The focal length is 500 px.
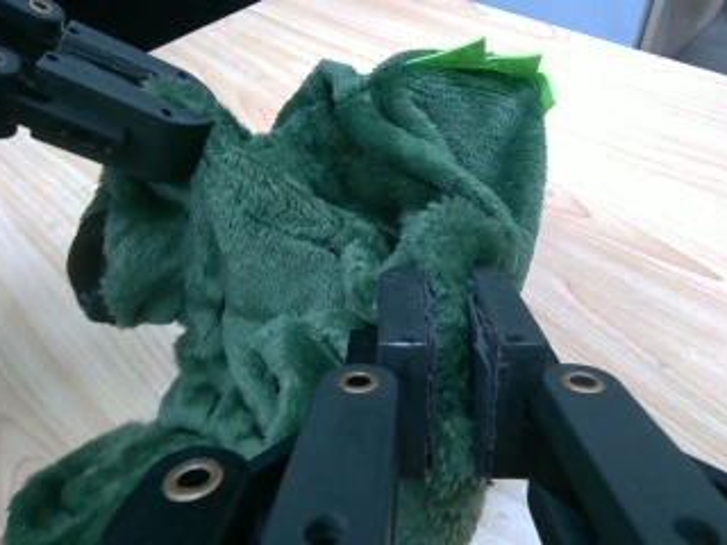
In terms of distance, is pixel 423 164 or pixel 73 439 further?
pixel 73 439

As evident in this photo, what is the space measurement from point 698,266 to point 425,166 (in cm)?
20.2

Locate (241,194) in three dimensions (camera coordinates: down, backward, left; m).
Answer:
(-0.020, -0.126, 0.030)

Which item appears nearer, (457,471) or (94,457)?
(457,471)

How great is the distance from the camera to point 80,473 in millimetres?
191

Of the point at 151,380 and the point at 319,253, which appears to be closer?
the point at 319,253

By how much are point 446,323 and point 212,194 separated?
0.235ft

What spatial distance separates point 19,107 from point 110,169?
0.023m

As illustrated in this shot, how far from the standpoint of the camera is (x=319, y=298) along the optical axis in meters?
0.117

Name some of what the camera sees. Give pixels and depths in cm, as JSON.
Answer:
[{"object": "bright green tag", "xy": [489, 62], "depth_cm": 12.3}, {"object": "cloth", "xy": [291, 228], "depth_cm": 12.4}]

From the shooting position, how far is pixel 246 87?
0.406m

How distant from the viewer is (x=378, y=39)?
432mm

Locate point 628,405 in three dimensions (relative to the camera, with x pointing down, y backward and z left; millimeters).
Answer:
(18, -63, -35)

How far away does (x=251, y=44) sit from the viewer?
0.455 meters

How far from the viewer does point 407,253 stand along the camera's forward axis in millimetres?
98

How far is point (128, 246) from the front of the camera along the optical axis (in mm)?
146

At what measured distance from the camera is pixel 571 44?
1.275ft

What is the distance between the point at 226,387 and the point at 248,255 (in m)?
0.050
